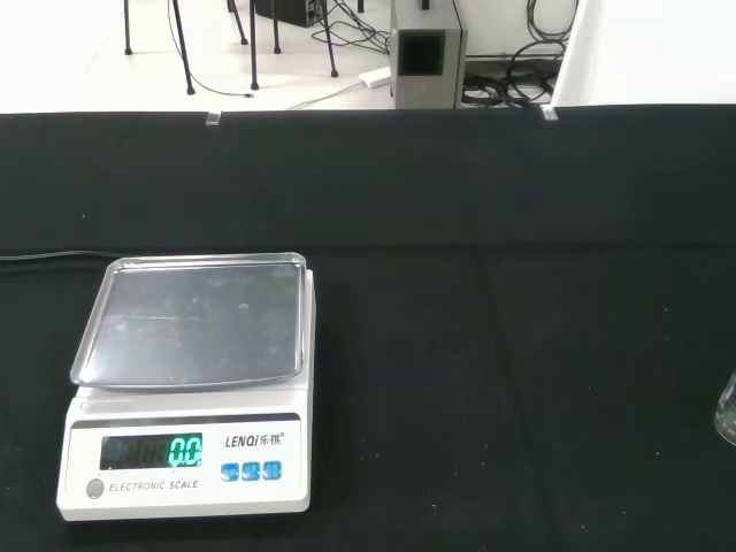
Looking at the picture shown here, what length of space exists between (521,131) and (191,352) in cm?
64.2

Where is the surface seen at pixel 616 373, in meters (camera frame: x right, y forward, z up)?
(0.234, 0.672, -0.092)

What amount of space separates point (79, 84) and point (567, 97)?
6.633ft

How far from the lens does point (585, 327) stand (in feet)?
2.361

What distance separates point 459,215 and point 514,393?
0.942 feet

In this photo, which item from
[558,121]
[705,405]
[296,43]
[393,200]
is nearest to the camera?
[705,405]

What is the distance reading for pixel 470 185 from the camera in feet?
3.019

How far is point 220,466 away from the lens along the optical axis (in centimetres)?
54.0

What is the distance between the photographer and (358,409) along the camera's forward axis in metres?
0.635

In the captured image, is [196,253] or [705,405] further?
[196,253]

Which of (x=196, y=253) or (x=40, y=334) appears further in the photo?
(x=196, y=253)

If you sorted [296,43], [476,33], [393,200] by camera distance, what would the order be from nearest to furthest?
[393,200], [476,33], [296,43]

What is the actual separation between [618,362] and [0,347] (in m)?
0.599

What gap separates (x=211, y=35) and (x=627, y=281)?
2.983 metres

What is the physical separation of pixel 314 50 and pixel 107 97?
3.074 ft

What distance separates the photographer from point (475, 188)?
91.8 cm

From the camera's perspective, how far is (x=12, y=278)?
30.21 inches

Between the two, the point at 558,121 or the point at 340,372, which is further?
the point at 558,121

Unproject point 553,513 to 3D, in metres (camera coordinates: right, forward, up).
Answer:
(0.144, 0.558, -0.187)

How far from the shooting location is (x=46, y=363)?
2.213 ft

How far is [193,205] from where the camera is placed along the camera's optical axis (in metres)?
0.879

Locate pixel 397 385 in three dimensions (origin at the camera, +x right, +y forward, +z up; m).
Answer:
(0.024, 0.656, -0.102)

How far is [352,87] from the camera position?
9.661 ft
